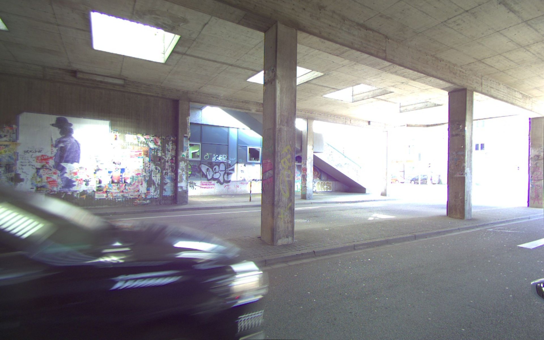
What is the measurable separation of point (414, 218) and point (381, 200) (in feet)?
24.2

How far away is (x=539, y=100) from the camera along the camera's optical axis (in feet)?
41.3

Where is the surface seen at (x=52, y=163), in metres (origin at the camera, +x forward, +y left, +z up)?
(10.12, 8.03, 0.31)

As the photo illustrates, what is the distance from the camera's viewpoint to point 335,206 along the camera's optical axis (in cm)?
1202

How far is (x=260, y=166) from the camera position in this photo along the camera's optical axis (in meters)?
5.56

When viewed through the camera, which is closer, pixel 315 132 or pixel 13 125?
pixel 13 125

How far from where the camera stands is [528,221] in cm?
889

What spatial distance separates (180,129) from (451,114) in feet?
34.3

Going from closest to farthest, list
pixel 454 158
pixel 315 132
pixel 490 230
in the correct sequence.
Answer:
pixel 490 230, pixel 454 158, pixel 315 132

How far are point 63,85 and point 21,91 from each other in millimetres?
1202

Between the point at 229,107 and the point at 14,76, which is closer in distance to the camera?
the point at 14,76

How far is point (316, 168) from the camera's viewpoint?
831 inches

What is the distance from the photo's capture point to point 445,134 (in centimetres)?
954

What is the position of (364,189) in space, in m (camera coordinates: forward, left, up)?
(21.15, -6.89, -1.28)

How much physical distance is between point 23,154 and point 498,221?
15.9m

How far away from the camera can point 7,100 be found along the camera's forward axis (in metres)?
9.46

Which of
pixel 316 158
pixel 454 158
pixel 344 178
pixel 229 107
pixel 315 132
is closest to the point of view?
pixel 454 158

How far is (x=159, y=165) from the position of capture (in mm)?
12015

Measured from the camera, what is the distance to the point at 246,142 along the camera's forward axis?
17.9 meters

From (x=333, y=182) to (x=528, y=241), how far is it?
1581 cm

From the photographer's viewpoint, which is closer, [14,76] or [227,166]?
[14,76]

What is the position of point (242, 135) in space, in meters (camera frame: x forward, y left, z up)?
(17.90, 2.01, 2.29)

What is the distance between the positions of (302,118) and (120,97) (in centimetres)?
922
